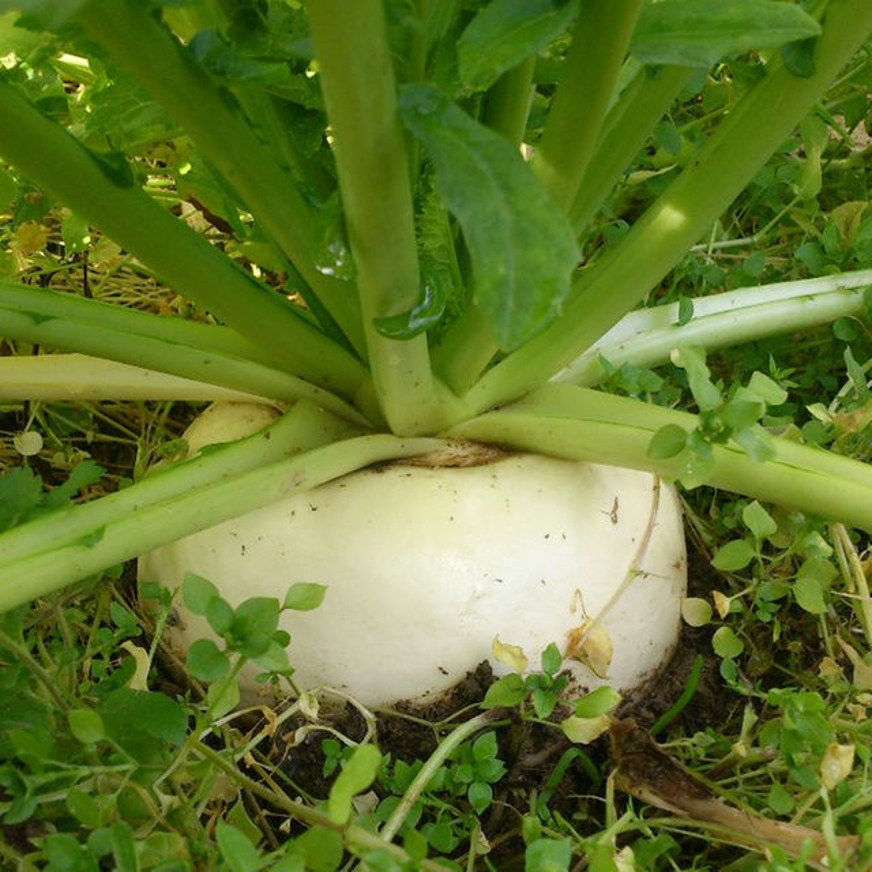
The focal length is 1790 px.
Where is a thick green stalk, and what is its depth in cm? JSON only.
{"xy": [626, 136], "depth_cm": 53.3}
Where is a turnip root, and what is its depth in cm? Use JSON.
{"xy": [451, 571], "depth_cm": 54.1}
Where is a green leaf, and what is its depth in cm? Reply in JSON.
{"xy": [495, 215], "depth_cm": 39.9}
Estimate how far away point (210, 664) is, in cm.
46.3
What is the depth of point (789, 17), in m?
0.426
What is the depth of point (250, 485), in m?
0.512
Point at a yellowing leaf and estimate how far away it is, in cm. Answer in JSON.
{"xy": [590, 647], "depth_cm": 54.6}
